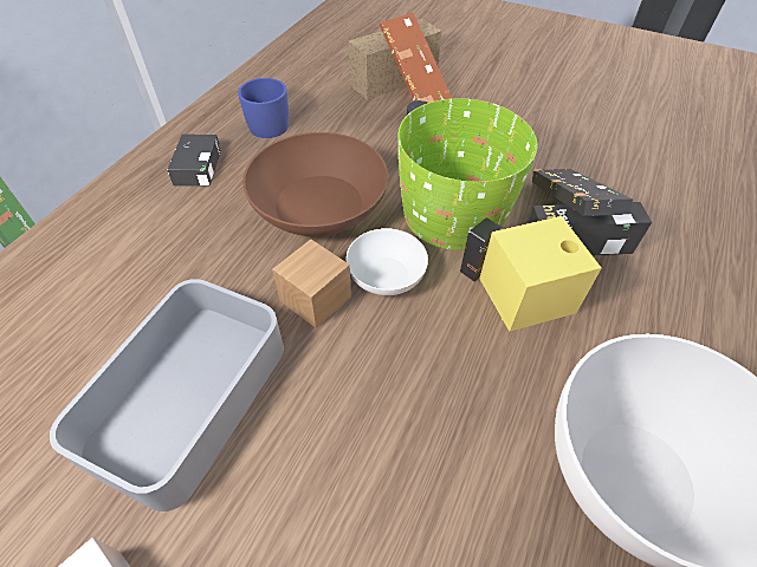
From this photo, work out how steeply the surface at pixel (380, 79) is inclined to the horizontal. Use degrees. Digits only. 90
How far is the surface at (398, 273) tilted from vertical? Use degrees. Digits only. 90
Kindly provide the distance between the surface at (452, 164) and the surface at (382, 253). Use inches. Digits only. 6.1
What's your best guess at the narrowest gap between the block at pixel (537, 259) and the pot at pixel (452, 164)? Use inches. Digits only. 1.3
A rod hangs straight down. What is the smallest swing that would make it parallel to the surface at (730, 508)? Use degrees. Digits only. 38
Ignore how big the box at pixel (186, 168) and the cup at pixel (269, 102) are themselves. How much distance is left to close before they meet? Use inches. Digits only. 1.9
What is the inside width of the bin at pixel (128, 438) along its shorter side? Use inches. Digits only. 3.9
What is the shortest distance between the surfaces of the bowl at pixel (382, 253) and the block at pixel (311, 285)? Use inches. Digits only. 0.2
